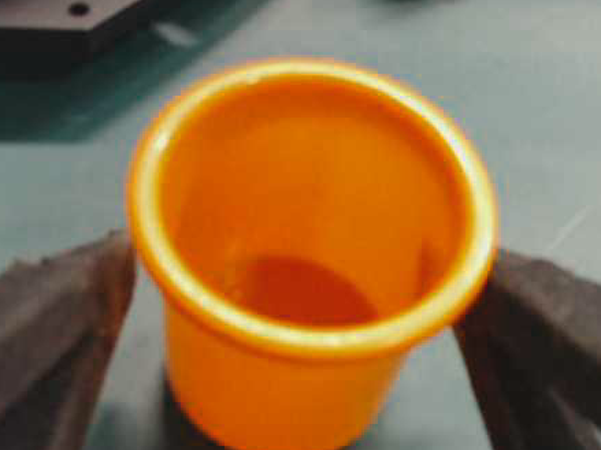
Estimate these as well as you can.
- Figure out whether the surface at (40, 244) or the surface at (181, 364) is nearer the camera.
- the surface at (181, 364)
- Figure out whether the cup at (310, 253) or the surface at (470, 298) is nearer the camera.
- the surface at (470, 298)
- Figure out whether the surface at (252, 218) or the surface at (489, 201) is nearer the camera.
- the surface at (489, 201)
